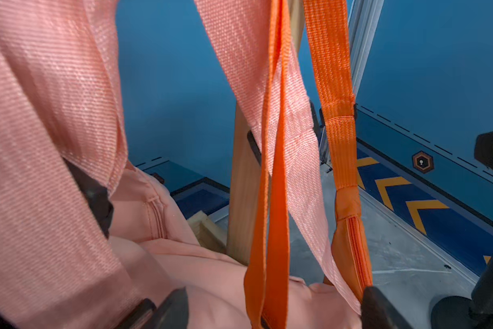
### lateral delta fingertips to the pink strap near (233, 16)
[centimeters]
1.7 left

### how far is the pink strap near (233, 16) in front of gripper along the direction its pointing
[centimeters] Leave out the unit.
5.2

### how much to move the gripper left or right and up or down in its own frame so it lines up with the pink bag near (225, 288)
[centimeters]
5.7 left / 17.1 down

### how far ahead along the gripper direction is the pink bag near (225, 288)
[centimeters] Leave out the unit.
13.5

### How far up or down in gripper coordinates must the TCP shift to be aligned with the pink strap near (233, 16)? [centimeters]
8.4 up

